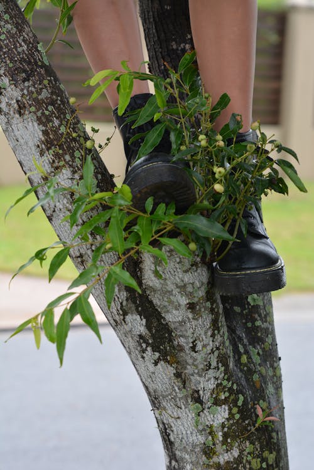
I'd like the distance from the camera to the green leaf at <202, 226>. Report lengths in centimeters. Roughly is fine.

125

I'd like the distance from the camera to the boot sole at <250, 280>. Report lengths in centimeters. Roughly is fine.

142

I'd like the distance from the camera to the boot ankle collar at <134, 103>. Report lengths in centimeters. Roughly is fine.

147

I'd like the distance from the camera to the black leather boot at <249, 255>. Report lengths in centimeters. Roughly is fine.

145

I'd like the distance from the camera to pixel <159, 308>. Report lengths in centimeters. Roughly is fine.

145

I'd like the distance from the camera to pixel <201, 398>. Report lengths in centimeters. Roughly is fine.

149

